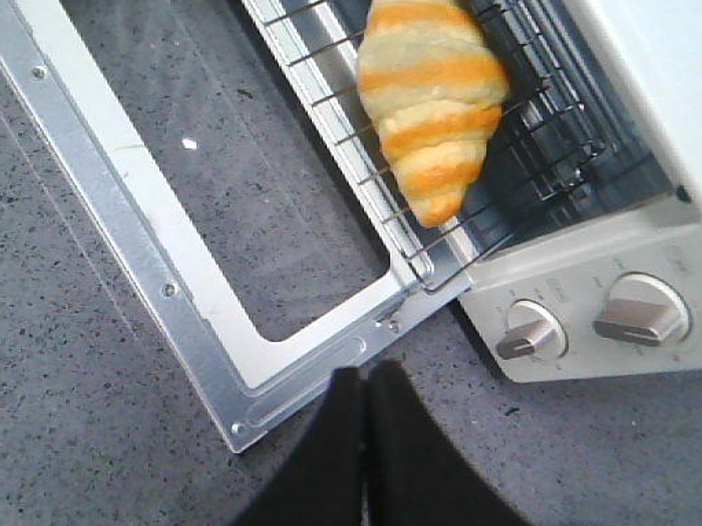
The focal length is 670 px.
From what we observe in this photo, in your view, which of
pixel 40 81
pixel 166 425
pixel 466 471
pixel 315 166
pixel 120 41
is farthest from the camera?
pixel 315 166

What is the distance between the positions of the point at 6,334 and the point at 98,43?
0.515 feet

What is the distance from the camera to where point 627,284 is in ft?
0.946

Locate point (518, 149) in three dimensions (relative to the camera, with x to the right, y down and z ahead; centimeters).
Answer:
(10.4, -7.1, 41.2)

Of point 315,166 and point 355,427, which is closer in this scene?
point 355,427

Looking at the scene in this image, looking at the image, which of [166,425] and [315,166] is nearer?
[166,425]

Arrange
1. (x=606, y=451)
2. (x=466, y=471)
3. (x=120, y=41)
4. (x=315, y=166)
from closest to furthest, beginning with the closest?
(x=466, y=471) < (x=120, y=41) < (x=315, y=166) < (x=606, y=451)

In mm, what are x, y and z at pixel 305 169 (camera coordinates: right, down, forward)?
(-27, -56, 398)

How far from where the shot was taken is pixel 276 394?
0.329 meters

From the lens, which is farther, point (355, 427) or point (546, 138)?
point (546, 138)

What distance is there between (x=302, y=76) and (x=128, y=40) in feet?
0.316

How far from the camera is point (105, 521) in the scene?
32.0 centimetres

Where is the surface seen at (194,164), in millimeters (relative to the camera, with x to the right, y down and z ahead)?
(-85, -54, 369)

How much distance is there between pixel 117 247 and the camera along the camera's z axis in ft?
1.010

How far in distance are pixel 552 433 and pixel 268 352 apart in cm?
21.0

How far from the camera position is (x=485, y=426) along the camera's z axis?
1.368 ft

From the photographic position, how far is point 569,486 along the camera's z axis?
431mm

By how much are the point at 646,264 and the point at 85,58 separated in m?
0.271

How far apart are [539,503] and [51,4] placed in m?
0.385

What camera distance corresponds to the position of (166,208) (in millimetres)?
322

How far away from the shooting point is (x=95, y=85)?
320 mm

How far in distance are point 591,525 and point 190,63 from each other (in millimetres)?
373

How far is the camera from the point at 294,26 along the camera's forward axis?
36.9 cm
